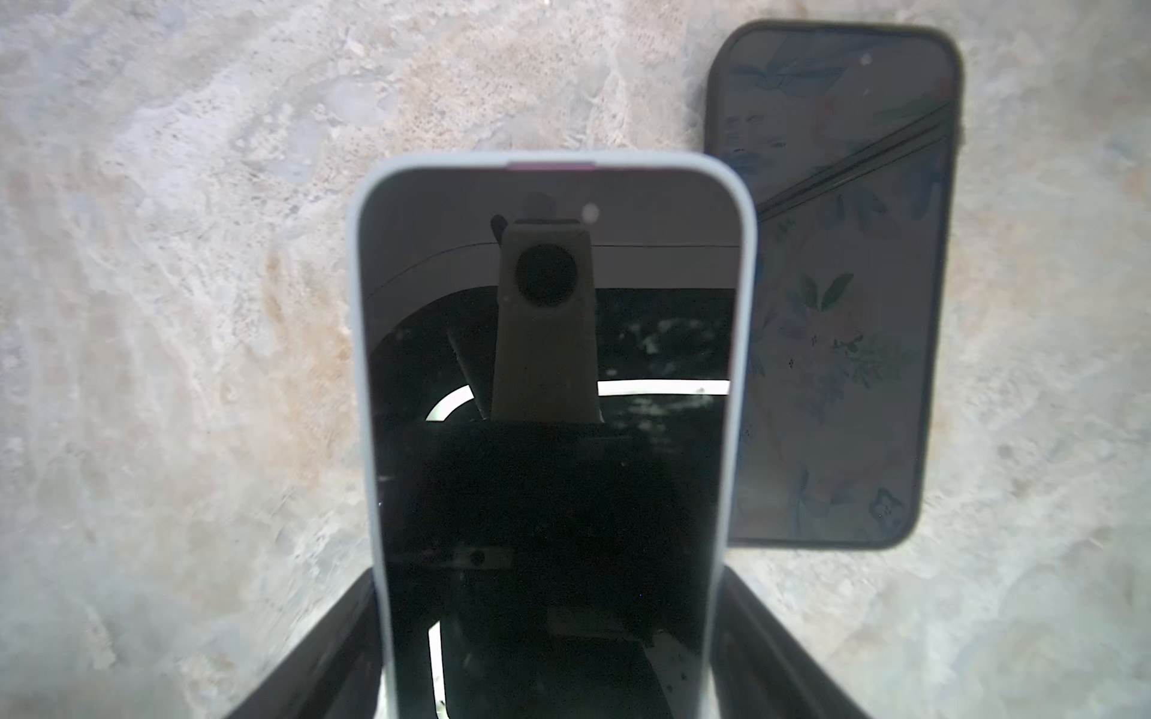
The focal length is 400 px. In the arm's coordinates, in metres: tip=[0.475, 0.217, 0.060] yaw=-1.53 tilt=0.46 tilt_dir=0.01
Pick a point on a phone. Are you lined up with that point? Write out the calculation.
Phone: at (525, 635)
Going straight down, the gripper lands at: (541, 590)
Error right in the picture ≈ -0.003 m
Error up in the picture ≈ -0.006 m
Picture right, in the arm's axes = (cos(yaw), sin(yaw)) = (cos(-1.53), sin(-1.53)) = (0.041, -0.999)
Picture up, in the arm's axes = (-sin(yaw), cos(yaw)) = (0.999, 0.041)
Move = error right · picture right + error up · picture up = -0.003 · (0.041, -0.999) + (-0.006) · (0.999, 0.041) = (-0.006, 0.003) m
New position = tip + move = (0.475, 0.217) + (-0.006, 0.003) = (0.469, 0.220) m
Distance to move = √((-0.006)² + 0.003²) = 0.007 m
Lined up (within 0.02 m)? 0.007 < 0.02, so yes
